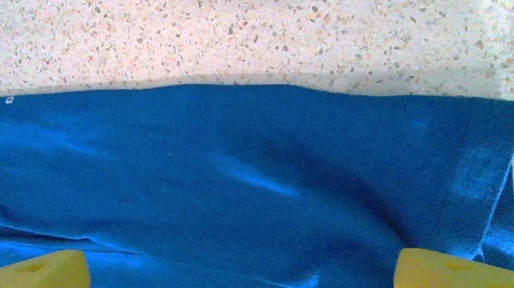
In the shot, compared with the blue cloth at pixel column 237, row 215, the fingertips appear lower.
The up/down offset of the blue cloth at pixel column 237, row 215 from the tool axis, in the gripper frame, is 2.2in down.
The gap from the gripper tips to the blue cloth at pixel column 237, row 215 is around 4.3in.
